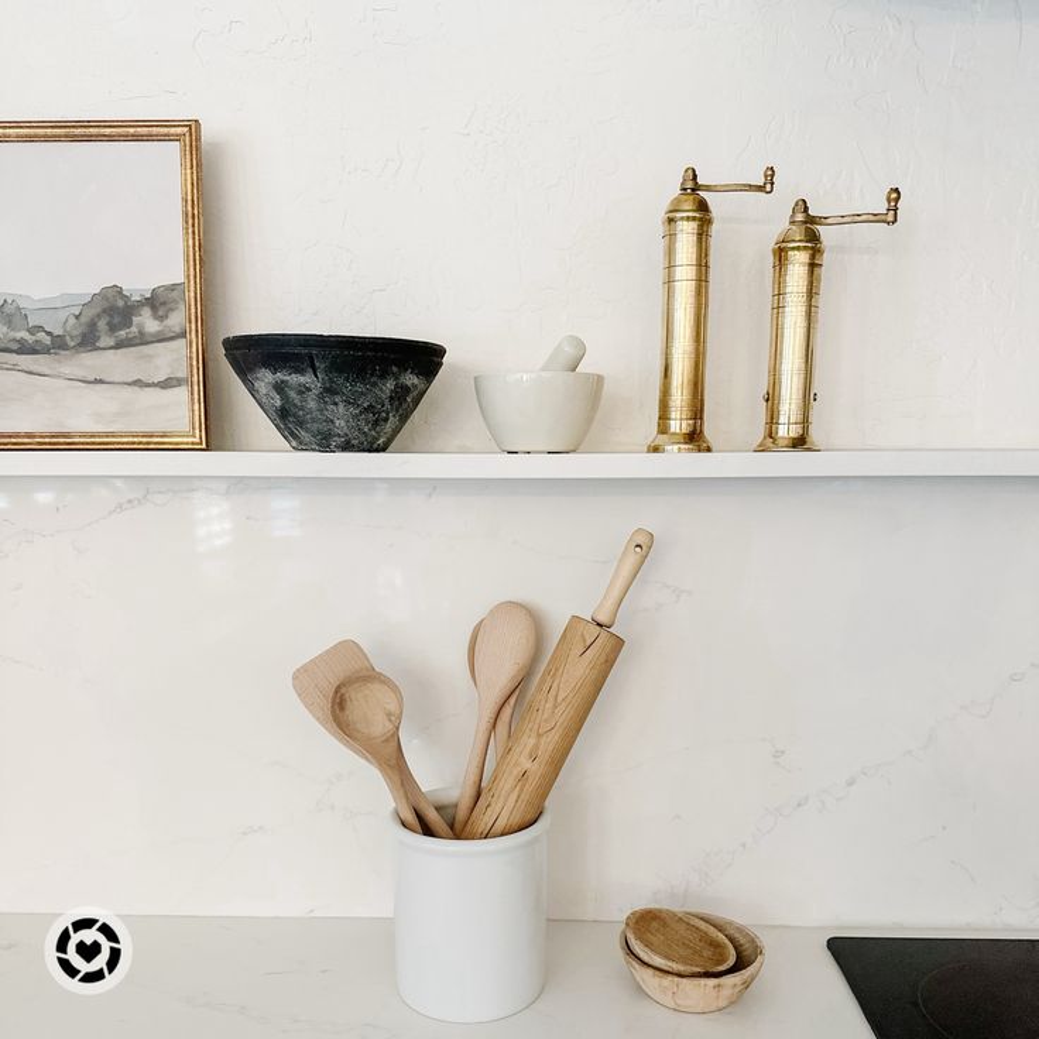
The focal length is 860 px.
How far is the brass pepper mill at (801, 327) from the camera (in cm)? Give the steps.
Edges: (890, 187), (793, 449)
Actual span parallel to the image plane ≈ 27.9 cm
Span in pixels = √((890 − 793)² + (449 − 187)²) = 279 px
Distance = focal length × actual span ÷ span in pixels = 860 × 27.9 ÷ 279 = 86.0 cm
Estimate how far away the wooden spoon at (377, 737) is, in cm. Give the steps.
Edges: (379, 673), (403, 824)
Actual span parallel to the image plane ≈ 14.8 cm
Span in pixels = √((403 − 379)² + (824 − 673)²) = 153 px
Distance = focal length × actual span ÷ span in pixels = 860 × 14.8 ÷ 153 = 83.2 cm
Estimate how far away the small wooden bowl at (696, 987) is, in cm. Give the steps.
Edges: (623, 960), (764, 960)
Actual span parallel to the image plane ≈ 13.4 cm
Span in pixels = 764 − 623 = 141 px
Distance = focal length × actual span ÷ span in pixels = 860 × 13.4 ÷ 141 = 81.7 cm
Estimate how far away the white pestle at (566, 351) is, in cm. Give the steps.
Edges: (575, 335), (549, 372)
Actual span parallel to the image plane ≈ 4.3 cm
Span in pixels = √((575 − 549)² + (372 − 335)²) = 45 px
Distance = focal length × actual span ÷ span in pixels = 860 × 4.3 ÷ 45 = 82.2 cm
